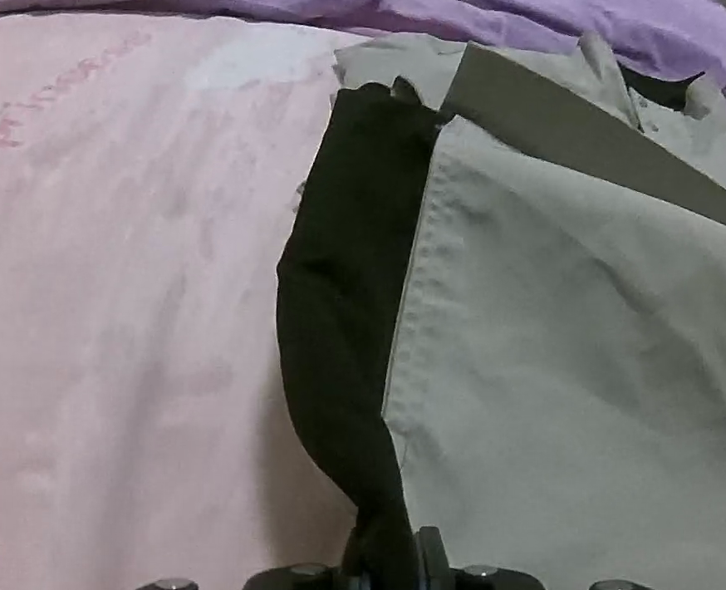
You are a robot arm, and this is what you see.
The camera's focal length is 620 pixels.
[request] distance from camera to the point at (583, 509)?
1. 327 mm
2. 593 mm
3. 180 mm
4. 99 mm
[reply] 3
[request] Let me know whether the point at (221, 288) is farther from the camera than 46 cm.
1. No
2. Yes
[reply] 1
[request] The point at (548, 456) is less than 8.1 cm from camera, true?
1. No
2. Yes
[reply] 1
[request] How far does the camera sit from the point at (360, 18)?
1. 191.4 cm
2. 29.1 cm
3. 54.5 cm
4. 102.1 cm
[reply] 3
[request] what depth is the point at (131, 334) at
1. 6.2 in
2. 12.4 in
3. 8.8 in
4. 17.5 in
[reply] 3
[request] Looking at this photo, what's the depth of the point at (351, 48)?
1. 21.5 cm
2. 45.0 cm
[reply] 2
